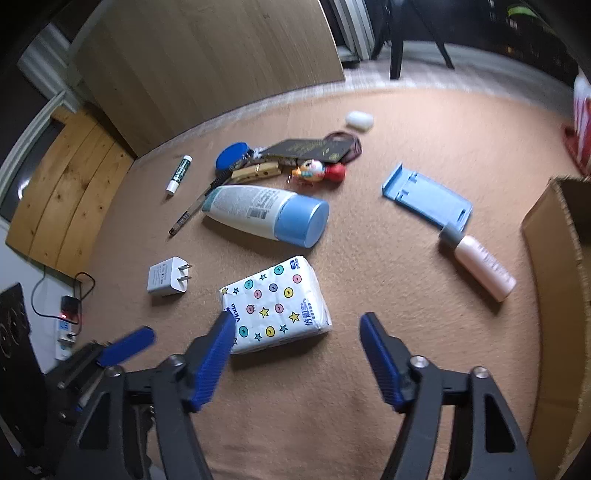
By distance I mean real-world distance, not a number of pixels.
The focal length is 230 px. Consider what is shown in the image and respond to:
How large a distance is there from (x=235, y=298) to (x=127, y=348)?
4.35 inches

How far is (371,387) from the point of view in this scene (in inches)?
5.19

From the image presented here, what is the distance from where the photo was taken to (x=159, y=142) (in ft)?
1.42

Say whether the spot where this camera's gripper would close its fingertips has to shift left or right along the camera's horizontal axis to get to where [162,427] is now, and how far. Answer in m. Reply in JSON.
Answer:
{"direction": "left", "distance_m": 0.039}

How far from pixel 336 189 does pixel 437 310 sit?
13.5 cm

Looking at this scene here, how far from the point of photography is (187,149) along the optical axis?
0.35 meters

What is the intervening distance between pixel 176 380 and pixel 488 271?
0.603 feet

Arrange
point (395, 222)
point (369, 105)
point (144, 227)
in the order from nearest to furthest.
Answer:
point (395, 222), point (369, 105), point (144, 227)

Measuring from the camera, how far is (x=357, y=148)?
21.0 centimetres

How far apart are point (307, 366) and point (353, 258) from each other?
8.9 cm

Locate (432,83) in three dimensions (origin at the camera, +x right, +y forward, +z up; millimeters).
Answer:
(208, 223, 263)

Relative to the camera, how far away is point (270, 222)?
179 millimetres

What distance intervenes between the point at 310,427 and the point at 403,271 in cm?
13.5

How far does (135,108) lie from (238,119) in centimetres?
29.3

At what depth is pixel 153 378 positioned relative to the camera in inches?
2.39

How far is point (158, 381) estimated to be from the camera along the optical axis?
5.9 centimetres

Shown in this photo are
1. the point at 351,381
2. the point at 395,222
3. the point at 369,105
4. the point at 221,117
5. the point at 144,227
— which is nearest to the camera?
the point at 351,381

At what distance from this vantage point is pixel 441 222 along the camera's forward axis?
152 mm

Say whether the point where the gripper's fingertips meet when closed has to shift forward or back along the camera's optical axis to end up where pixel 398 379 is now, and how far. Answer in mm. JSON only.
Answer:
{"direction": "back", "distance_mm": 65}

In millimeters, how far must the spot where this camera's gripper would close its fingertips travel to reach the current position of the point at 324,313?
25

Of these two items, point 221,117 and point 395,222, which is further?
point 221,117

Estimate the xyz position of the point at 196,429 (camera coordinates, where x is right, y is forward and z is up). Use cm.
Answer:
(-9.6, 15.7, -16.8)

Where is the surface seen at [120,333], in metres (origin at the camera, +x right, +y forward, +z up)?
(-0.256, 0.244, -0.113)

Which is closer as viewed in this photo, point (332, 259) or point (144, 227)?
point (332, 259)

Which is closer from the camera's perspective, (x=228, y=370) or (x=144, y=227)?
(x=228, y=370)

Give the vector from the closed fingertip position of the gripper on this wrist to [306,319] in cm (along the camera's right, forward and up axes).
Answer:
(0.5, 1.0, -0.3)

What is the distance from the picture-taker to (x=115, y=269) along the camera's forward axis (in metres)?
0.30
